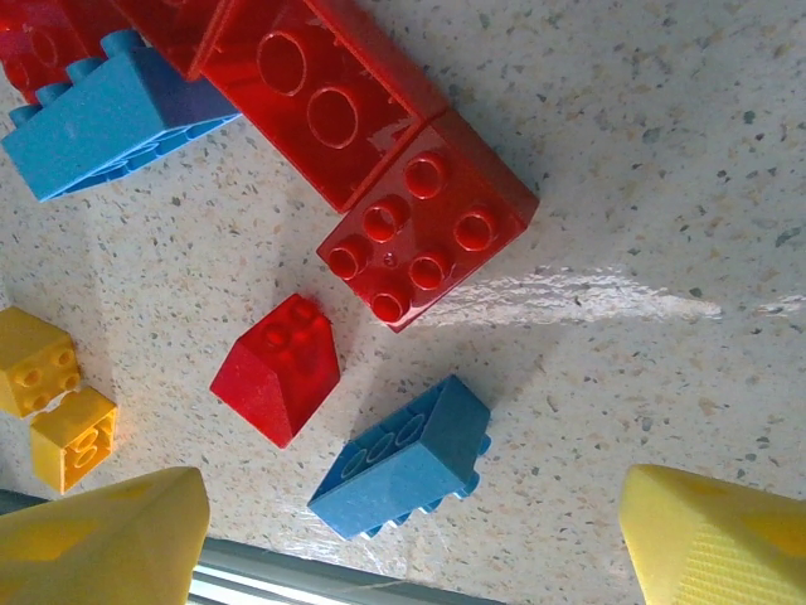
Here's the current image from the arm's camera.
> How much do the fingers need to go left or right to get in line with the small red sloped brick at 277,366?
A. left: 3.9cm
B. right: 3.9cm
A.
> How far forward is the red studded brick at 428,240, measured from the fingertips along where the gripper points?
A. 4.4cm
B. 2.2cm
A.
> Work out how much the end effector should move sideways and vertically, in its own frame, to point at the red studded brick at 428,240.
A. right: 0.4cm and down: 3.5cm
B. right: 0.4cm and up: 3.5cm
B.
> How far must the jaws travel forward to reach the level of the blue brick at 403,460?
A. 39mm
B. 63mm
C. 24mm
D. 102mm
A.
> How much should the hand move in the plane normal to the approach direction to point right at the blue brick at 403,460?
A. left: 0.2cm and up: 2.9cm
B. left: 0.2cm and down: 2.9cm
B.
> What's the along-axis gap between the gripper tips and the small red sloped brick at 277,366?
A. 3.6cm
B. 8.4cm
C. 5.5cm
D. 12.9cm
C.
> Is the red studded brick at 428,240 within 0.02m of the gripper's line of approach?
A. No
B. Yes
A.
